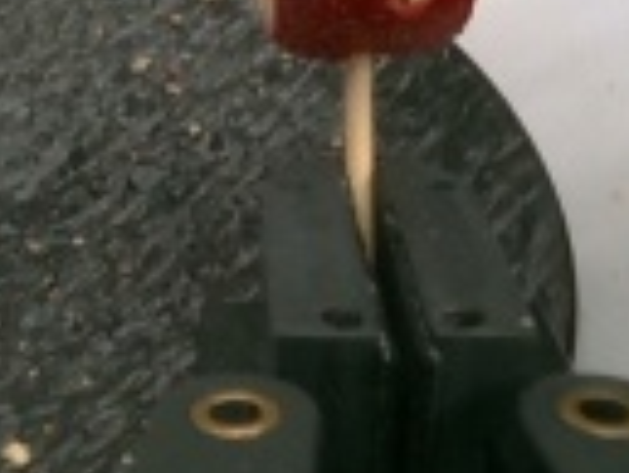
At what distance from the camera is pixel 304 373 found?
0.079m

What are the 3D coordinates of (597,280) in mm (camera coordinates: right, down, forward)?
(61, 9, 236)

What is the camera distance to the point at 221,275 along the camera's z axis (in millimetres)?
201

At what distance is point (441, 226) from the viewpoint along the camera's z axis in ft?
0.305

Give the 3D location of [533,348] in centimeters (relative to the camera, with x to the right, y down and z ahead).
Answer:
(1.6, 0.8, 7.9)

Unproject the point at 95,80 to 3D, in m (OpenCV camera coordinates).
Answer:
(-0.049, -0.035, 0.232)

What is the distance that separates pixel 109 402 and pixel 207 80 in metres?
0.090

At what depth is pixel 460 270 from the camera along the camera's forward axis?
86 mm

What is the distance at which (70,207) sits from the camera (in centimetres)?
20.5

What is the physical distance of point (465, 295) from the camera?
83mm

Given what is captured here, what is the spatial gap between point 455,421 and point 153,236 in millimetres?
134

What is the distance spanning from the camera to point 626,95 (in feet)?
0.950

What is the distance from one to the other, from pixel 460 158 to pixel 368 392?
0.151 metres

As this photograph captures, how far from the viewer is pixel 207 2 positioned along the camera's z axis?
25.3 centimetres

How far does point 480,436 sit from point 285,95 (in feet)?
0.550

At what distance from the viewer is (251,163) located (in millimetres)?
224

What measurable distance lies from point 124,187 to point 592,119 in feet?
0.430
